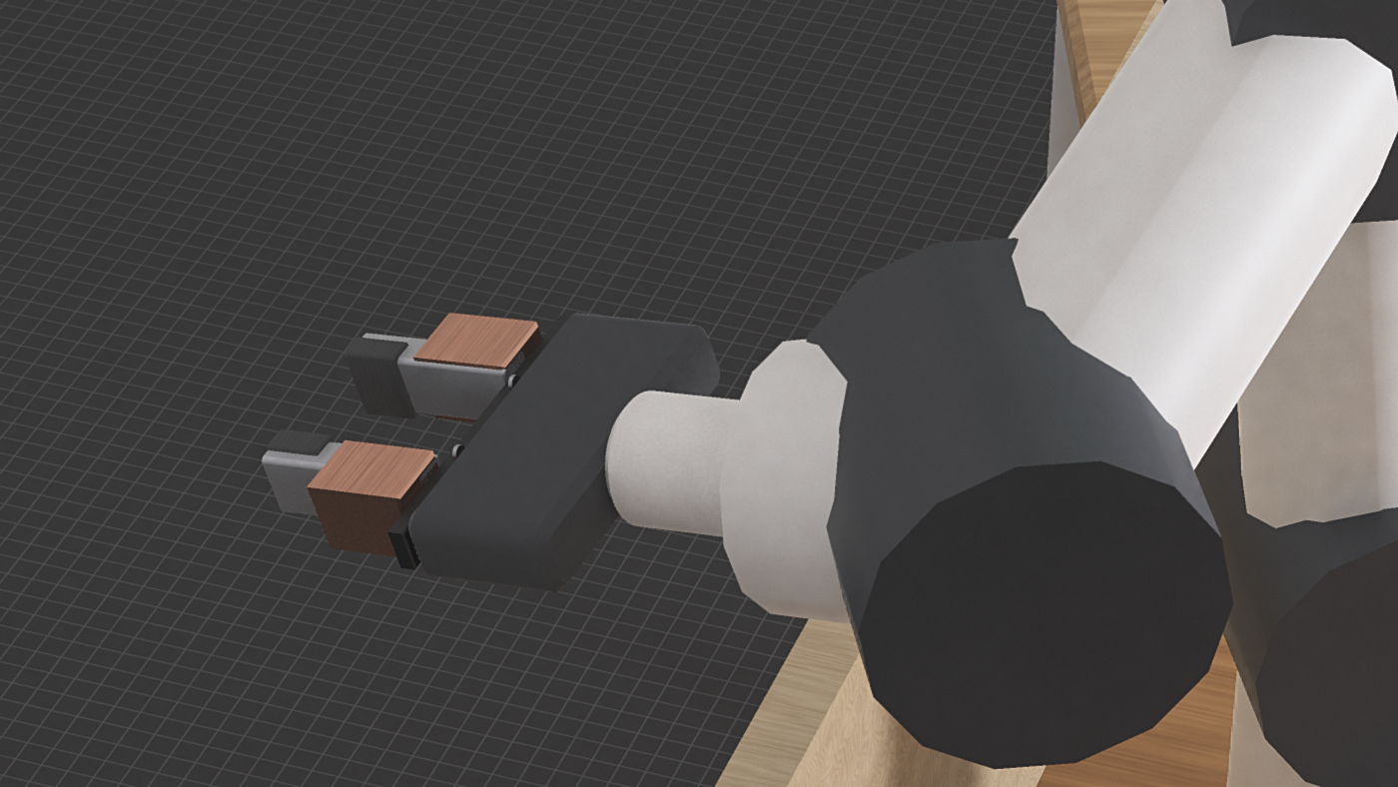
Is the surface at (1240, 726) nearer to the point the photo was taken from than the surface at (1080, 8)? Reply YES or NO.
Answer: YES.
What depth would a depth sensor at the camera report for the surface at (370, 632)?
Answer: The camera is 3.22m from the surface at (370, 632).
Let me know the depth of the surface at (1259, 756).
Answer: I'd say 1.78m.
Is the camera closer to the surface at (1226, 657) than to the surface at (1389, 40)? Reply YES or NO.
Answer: NO.
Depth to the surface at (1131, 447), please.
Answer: 1.48m, roughly.
